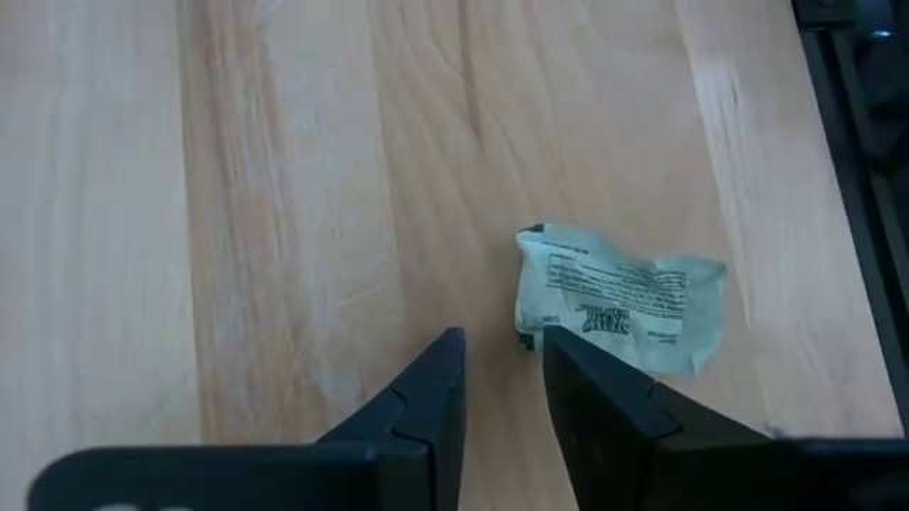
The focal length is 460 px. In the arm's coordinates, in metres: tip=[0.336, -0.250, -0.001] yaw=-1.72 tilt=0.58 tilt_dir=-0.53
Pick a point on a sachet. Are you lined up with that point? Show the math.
Sachet: pixel (529, 330)
Going straight down, the gripper lands at: (499, 340)
Gap right in the image ≈ 0.006 m
Gap up in the image ≈ 0.003 m
Image right, in the arm's axes = (cos(yaw), sin(yaw)) = (cos(-1.72), sin(-1.72)) = (-0.149, -0.989)
Image up, in the arm's axes = (-sin(yaw), cos(yaw)) = (0.989, -0.149)
Move = gap right × image right + gap up × image up = 0.006 × (-0.149, -0.989) + 0.003 × (0.989, -0.149) = (0.002, -0.006) m
Goal = tip + move = (0.336, -0.250) + (0.002, -0.006) = (0.338, -0.256) m
Distance to move = √(0.002² + (-0.006)²) = 0.006 m
Lined up (within 0.02 m)? 0.006 < 0.02, so yes
